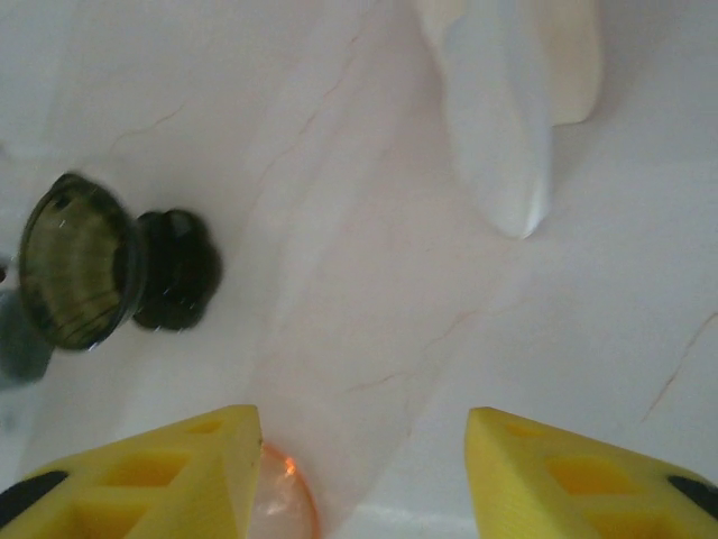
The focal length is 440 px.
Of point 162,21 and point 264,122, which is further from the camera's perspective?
point 162,21

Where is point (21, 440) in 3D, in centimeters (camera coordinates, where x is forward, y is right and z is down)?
(40.3, -30.9, 15.8)

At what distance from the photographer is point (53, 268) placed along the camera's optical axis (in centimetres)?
29.7

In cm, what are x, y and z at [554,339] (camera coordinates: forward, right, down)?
(23.6, 10.6, 3.8)

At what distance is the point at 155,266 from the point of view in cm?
32.6

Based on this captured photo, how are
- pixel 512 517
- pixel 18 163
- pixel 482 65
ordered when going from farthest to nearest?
pixel 18 163
pixel 482 65
pixel 512 517

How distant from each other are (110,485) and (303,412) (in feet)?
0.779

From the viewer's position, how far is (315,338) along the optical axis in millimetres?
291

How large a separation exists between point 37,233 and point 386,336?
9.40 inches

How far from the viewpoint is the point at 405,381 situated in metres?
0.266

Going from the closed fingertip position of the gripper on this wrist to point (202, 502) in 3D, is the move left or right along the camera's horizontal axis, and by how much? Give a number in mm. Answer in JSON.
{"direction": "left", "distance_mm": 24}

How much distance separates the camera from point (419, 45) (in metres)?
0.273

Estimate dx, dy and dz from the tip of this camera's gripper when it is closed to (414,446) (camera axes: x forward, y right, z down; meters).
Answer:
(0.168, 0.033, 0.072)

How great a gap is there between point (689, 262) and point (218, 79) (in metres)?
0.327

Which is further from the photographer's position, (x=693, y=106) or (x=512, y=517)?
(x=693, y=106)

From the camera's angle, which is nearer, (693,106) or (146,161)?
(693,106)

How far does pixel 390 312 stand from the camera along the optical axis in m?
0.272

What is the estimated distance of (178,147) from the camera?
34.6 cm

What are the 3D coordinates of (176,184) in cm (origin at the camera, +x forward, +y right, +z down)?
(34.4, -14.1, -6.6)

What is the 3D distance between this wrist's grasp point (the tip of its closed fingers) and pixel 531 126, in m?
0.140

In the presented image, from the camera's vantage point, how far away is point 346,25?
0.294 metres

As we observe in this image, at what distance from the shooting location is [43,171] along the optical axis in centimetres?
41.1

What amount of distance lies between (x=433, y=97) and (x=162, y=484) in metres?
0.253

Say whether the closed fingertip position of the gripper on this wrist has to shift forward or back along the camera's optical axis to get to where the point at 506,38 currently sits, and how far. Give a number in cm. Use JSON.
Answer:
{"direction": "forward", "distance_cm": 6.6}

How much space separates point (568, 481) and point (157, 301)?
31.5 cm

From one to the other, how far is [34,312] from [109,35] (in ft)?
0.839

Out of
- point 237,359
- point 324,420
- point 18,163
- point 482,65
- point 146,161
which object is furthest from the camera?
point 18,163
